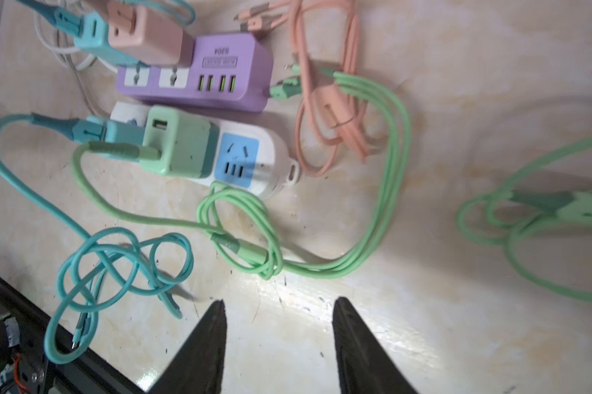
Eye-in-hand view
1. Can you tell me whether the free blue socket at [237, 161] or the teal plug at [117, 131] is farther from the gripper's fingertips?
the teal plug
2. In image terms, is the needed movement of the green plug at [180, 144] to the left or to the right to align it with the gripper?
right
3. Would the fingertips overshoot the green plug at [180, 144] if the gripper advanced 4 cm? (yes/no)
no
